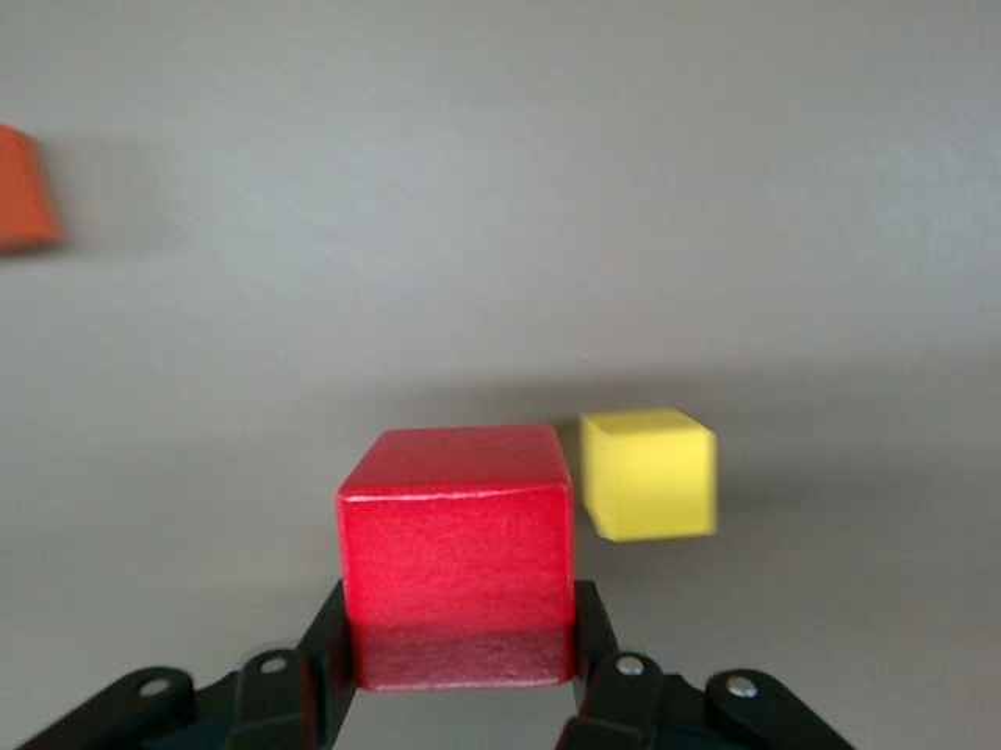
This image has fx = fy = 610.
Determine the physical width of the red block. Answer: approximately 5.0 cm
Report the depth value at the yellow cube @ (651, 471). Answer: approximately 24.8 cm
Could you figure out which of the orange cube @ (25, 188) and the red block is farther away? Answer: the orange cube
